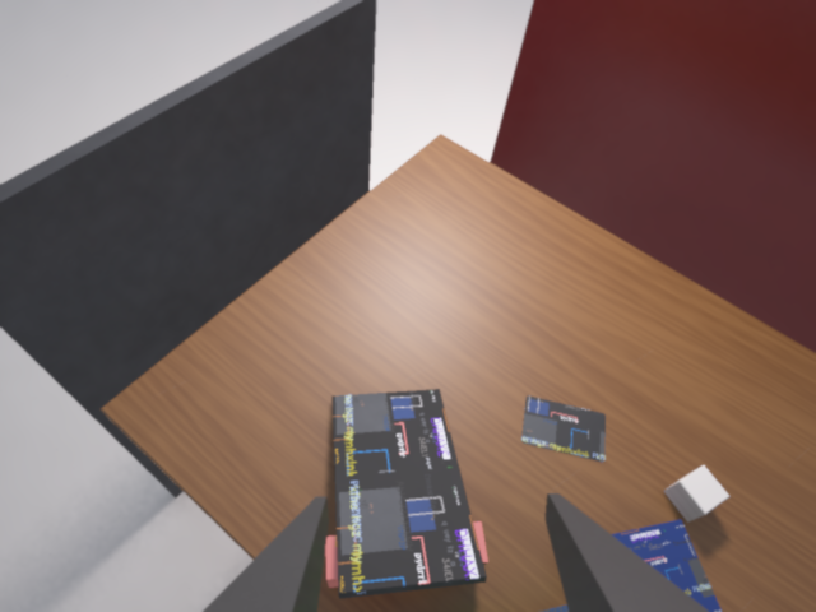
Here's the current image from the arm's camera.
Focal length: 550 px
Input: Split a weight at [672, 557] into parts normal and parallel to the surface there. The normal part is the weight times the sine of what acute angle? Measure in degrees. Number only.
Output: 90
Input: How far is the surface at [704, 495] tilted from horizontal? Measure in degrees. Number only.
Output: 0
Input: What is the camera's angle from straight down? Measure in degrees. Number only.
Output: 34
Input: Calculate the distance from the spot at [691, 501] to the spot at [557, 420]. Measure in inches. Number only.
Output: 5.5
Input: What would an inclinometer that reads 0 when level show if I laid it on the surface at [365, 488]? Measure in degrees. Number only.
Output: 21
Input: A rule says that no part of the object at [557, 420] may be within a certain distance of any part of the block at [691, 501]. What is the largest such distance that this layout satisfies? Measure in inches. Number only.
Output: 2.4
